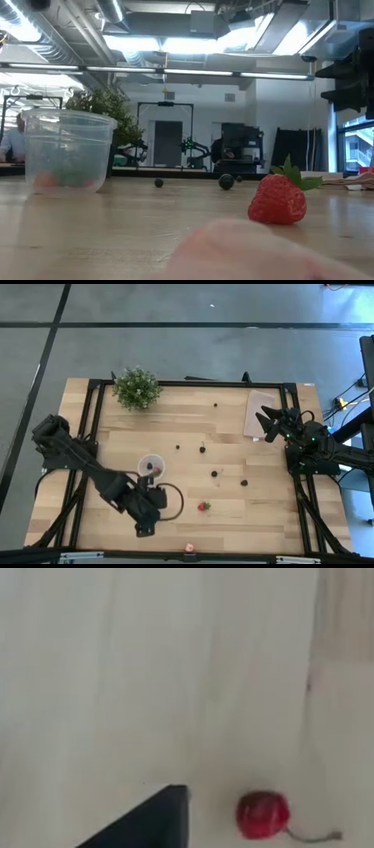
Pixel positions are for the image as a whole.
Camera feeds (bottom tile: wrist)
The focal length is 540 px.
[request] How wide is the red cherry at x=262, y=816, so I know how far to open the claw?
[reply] about 0.024 m
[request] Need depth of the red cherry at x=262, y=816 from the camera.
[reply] about 0.236 m
